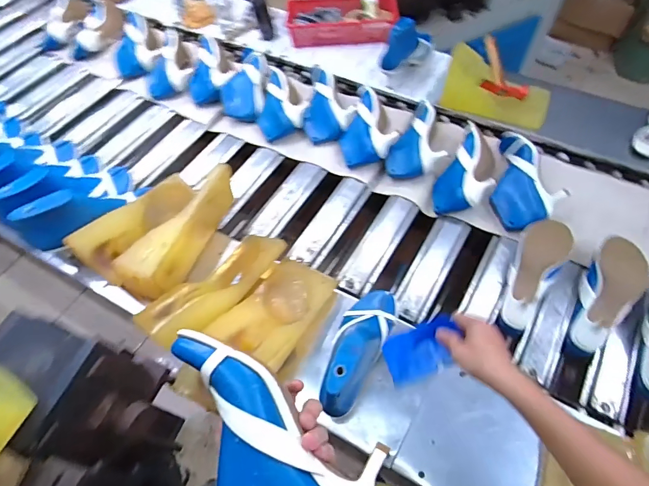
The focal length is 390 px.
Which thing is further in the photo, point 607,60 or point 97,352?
point 607,60

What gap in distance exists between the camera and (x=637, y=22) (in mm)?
1806

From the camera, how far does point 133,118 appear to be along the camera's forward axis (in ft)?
3.819

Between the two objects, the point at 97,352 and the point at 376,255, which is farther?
the point at 376,255

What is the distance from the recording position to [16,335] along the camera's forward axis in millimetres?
466

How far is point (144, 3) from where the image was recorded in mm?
1442

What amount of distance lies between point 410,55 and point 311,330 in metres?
0.803

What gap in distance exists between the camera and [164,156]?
3.514 feet

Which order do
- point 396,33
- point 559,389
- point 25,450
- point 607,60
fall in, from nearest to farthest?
point 25,450, point 559,389, point 396,33, point 607,60

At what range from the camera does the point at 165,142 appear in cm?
110.8

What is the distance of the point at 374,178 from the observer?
39.53 inches

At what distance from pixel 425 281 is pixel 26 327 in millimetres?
690

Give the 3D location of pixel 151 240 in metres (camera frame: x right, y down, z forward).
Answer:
(-0.332, -0.004, 0.765)

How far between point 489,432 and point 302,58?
1.111 metres

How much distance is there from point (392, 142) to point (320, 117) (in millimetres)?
208

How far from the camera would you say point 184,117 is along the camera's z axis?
3.865 feet

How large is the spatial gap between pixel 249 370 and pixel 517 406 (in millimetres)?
338

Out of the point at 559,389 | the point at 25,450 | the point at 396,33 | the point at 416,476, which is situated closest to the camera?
the point at 25,450

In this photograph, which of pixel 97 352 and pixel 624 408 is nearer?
pixel 97 352

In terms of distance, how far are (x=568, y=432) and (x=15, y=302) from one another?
2032mm

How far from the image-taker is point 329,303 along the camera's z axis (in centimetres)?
79.6

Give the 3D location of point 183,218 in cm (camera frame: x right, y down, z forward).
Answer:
(-28.4, -4.9, 80.2)

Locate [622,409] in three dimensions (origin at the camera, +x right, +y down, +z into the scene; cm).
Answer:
(54.9, 30.8, 69.3)
